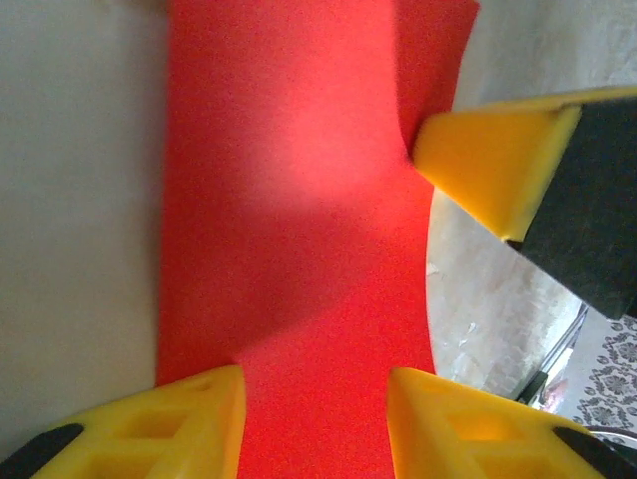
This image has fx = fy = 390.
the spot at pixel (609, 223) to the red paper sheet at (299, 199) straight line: 7 cm
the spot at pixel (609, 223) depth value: 9 cm
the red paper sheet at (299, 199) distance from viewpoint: 9 cm
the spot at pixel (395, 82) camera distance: 10 cm
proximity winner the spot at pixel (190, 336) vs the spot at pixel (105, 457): the spot at pixel (105, 457)
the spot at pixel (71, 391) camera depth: 7 cm
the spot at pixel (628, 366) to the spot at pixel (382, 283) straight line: 66 cm
